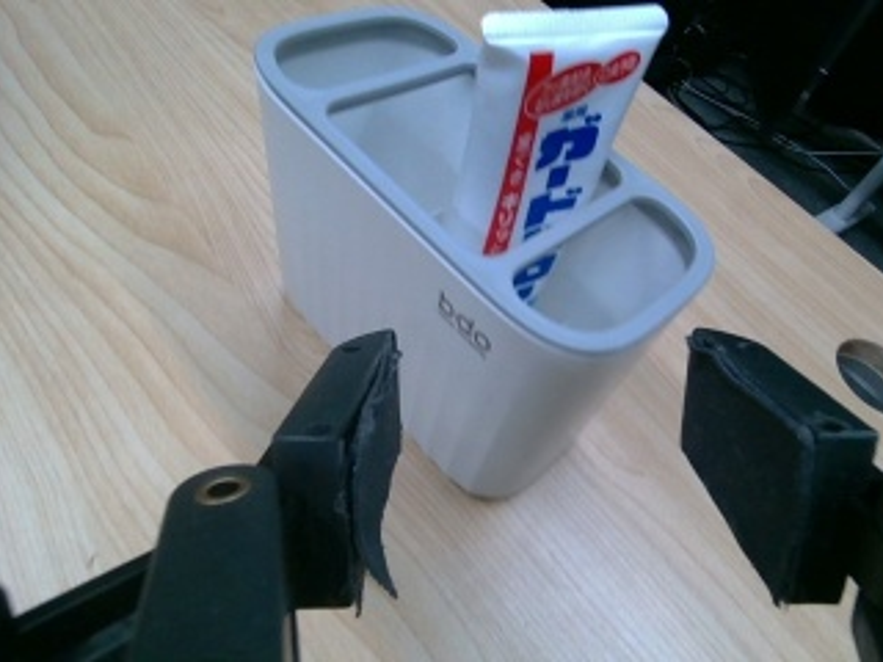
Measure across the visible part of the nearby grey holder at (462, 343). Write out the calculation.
Physical span: about 13.5 cm
Edges: (260, 88), (617, 383)
Span in pixels = sqrt((617 - 260)^2 + (383 - 88)^2) = 463 px
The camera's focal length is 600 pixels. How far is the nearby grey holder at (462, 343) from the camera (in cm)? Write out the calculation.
Distance from the camera = focal length * physical span / span in pixels = 600 * 13.5 / 463 = 17.5 cm
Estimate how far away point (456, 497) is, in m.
0.233
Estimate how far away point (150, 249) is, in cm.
26.8
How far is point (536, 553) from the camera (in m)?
0.228
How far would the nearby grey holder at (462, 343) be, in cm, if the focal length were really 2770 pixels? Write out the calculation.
Distance from the camera = focal length * physical span / span in pixels = 2770 * 13.5 / 463 = 80.8 cm
